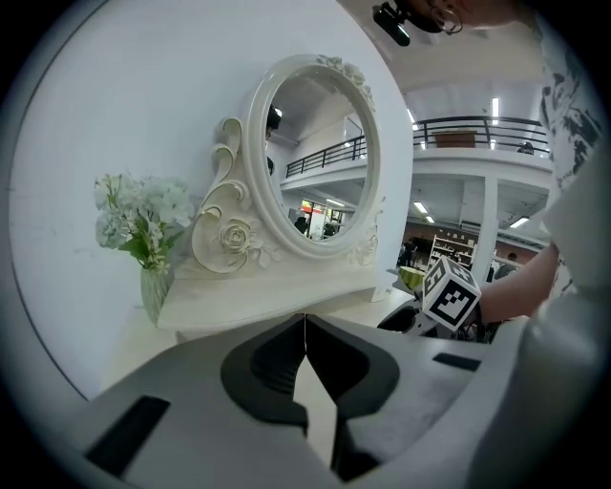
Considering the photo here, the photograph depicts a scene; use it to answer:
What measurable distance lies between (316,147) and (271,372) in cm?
528.4

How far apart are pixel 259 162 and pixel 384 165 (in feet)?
1.73

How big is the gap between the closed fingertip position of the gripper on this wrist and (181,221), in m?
0.19

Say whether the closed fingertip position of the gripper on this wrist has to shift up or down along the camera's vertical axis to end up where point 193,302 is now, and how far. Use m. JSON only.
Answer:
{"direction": "down", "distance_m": 0.038}

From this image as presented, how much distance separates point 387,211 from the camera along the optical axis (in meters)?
0.64

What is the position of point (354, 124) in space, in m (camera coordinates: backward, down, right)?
(-3.647, -3.822, 1.569)

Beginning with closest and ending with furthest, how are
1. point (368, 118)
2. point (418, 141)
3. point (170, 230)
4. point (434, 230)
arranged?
point (170, 230)
point (368, 118)
point (418, 141)
point (434, 230)

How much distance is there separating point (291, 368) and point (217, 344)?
0.180ft

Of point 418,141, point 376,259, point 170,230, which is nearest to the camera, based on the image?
point 170,230

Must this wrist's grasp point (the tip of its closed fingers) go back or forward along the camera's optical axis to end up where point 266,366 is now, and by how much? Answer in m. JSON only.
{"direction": "back", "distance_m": 0.047}

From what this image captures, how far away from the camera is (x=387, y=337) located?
0.07 m

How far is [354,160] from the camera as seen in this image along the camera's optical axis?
11.391 ft

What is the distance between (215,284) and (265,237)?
0.480 feet

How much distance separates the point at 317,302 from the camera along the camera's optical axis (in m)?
0.29

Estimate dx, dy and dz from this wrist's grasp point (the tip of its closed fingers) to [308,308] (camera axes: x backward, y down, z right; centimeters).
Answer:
(-29.5, 13.4, 0.3)

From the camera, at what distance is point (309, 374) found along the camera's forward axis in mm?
195

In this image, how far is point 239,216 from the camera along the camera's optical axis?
0.895 ft

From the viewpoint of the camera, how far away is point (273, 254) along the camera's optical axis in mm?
341

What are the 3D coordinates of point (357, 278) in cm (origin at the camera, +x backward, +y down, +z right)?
(-46.7, 11.2, 17.8)

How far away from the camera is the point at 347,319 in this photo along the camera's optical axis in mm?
377

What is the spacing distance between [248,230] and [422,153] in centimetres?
340.0

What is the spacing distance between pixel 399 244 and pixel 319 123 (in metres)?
4.76

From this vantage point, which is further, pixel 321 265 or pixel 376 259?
pixel 376 259

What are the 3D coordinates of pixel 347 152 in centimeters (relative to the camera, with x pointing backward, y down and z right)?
(-371.1, -272.6, 122.9)

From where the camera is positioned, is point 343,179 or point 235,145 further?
point 343,179

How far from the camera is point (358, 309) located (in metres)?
0.43
